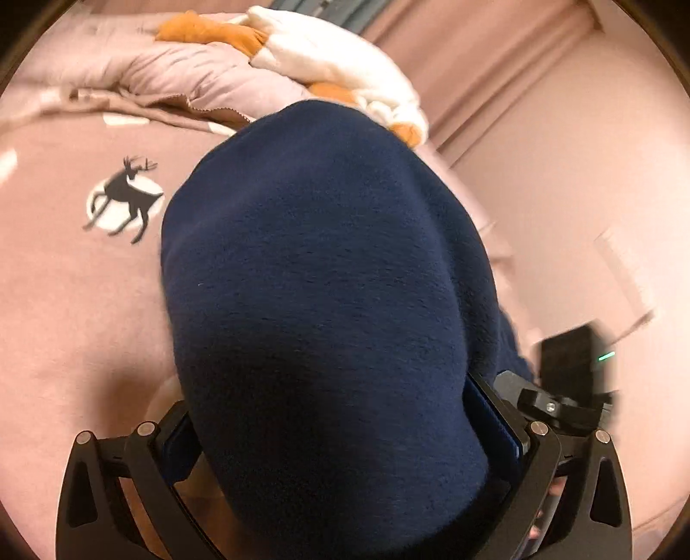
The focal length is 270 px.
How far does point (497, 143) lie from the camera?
109.8 cm

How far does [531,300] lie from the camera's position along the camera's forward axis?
35.64 inches

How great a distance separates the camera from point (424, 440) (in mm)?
63

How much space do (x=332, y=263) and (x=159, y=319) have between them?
0.320ft

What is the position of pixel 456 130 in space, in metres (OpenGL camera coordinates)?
(0.610, 0.893, -1.135)

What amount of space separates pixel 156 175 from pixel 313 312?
0.187 m

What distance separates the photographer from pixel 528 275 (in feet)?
3.046

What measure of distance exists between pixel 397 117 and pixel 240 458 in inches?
27.00

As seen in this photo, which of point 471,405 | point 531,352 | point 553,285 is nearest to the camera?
point 471,405

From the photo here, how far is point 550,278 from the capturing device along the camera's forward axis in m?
0.842

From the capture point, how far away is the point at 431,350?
7.3cm

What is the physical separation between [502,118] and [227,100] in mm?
1523

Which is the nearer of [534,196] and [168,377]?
[168,377]

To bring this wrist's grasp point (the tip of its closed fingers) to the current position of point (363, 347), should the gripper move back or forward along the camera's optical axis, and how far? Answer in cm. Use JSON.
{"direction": "back", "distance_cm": 6.3}

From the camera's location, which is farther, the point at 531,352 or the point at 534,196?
the point at 534,196

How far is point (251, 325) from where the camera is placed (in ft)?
0.224

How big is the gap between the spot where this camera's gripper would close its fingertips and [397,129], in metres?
0.594

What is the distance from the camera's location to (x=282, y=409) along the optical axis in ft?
0.209

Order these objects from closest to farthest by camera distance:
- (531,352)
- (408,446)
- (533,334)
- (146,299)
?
(408,446)
(146,299)
(531,352)
(533,334)

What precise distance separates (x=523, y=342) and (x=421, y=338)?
19.10 inches

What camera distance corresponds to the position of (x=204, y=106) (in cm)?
22.8

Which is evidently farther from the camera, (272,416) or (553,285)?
(553,285)

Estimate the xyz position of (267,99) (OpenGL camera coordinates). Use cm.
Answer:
(-9.2, 23.8, -24.8)

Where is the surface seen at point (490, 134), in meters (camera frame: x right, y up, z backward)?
(0.838, 0.918, -1.130)

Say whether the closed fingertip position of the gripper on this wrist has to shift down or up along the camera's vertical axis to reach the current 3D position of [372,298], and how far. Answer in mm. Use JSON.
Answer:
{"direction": "up", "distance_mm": 34}

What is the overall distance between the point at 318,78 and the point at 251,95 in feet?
0.872

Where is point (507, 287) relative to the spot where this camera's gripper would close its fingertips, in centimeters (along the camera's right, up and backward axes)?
(41.2, 5.7, -44.5)
